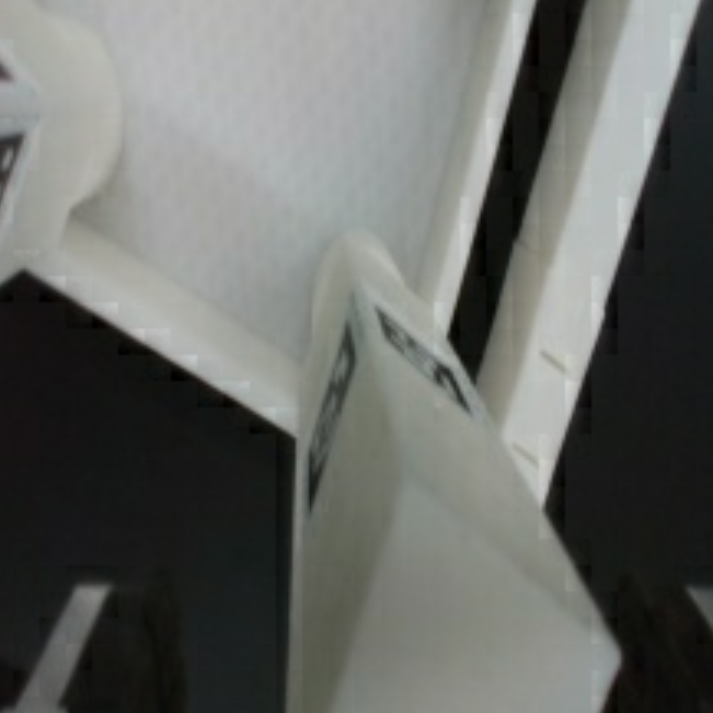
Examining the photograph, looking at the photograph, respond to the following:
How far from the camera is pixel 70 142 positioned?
0.136 metres

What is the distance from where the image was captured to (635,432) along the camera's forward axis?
0.212m

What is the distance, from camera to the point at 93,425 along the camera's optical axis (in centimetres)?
19.3

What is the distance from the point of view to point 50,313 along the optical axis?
0.608 feet

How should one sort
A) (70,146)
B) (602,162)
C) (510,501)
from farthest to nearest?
(602,162) > (70,146) > (510,501)

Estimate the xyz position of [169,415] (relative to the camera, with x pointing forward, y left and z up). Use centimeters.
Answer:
(19.5, 7.0, -1.2)

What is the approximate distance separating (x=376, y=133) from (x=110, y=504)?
0.127 meters

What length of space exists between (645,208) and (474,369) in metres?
0.073

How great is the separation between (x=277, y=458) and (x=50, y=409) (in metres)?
0.082

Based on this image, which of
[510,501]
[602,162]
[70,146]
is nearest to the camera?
[510,501]

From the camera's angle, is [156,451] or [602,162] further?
[156,451]

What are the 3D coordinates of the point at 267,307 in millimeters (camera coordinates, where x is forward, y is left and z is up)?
(190, 32, 10)

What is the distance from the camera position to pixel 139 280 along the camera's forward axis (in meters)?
0.172

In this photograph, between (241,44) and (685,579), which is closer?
(241,44)

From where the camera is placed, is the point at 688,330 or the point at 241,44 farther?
the point at 688,330

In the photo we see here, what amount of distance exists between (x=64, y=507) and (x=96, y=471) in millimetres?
15

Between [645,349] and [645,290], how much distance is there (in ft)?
0.045

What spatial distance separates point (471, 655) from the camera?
5.8 centimetres

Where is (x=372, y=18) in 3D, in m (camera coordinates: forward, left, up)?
(0.177, -0.006, 0.065)

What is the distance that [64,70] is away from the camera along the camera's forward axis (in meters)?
0.133

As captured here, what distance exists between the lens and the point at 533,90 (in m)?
0.188

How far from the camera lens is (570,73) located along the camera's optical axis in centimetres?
18.5
